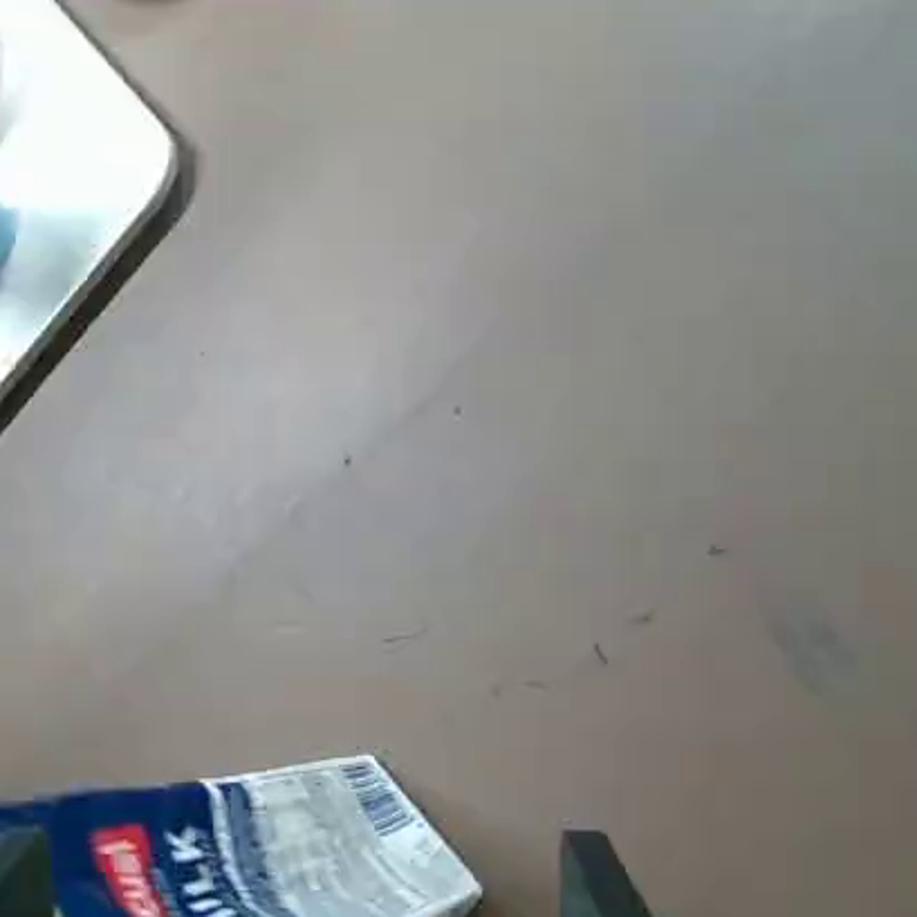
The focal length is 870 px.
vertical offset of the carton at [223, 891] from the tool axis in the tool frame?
down by 5.4 centimeters

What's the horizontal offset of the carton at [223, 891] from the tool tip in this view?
left by 3.0 centimeters

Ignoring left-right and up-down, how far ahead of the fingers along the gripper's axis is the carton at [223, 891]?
approx. 8.0 centimeters

